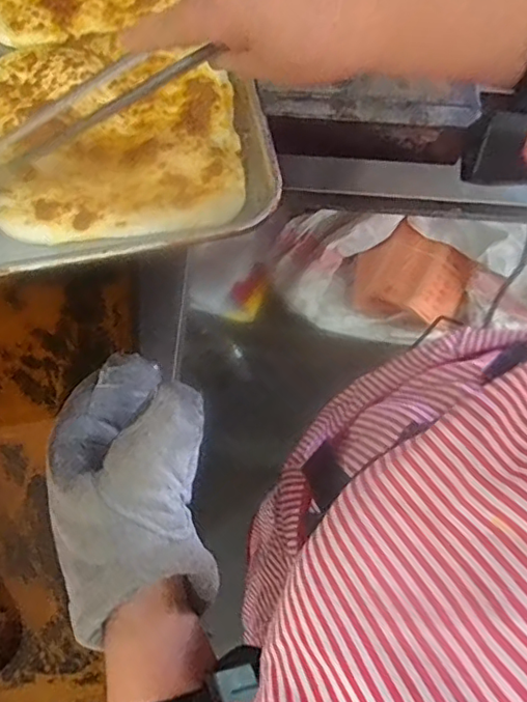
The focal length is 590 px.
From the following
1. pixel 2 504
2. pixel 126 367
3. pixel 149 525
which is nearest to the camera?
pixel 149 525

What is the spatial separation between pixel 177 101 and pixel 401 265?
0.772 meters

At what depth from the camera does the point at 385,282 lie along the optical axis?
3.780 feet

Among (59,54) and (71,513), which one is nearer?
(71,513)

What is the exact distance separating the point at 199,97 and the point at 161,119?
0.119 feet

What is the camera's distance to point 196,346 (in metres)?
1.328

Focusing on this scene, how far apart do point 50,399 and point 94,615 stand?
31.4cm

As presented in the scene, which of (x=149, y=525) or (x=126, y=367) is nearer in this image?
(x=149, y=525)

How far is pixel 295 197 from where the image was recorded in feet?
2.452

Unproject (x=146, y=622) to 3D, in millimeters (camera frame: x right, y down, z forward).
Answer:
(-66, 150, 332)

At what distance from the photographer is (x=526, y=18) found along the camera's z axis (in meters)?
0.242

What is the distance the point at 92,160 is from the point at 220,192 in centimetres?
10.2

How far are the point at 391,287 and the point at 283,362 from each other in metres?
0.304

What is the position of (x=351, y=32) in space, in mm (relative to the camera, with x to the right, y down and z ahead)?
(37, -138, 252)

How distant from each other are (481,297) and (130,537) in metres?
0.975

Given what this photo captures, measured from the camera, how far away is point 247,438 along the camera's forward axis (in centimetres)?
136.4

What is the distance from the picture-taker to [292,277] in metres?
1.139

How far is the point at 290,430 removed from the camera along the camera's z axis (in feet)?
4.540

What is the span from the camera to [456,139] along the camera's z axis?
493mm

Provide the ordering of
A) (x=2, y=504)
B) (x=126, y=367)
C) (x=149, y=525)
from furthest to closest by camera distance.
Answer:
(x=2, y=504)
(x=126, y=367)
(x=149, y=525)

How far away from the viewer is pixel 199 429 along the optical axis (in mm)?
359

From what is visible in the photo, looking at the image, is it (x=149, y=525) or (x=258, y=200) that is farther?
(x=258, y=200)

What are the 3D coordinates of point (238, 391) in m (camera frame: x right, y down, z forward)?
(-0.064, 0.090, 1.363)
